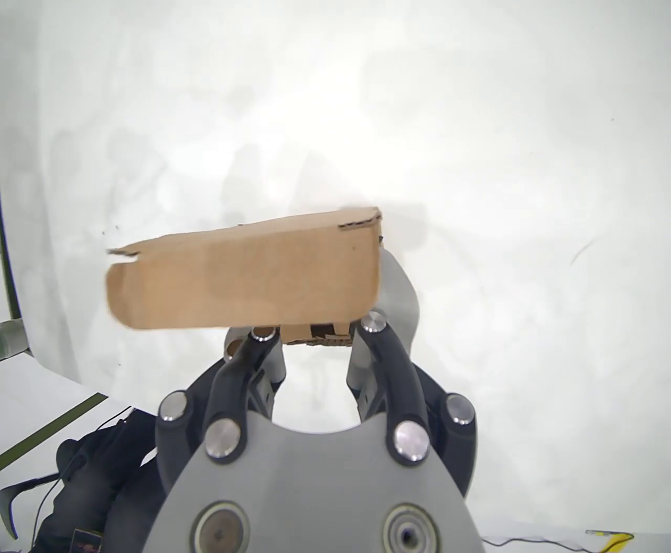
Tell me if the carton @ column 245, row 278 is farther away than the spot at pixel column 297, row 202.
no
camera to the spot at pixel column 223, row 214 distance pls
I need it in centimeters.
23.6 centimeters
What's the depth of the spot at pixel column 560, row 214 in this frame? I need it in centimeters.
17.2 centimeters
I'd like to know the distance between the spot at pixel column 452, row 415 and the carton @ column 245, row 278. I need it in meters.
0.071 meters
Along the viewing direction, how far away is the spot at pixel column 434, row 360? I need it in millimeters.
224 millimeters
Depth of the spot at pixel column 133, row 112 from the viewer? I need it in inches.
9.0 inches
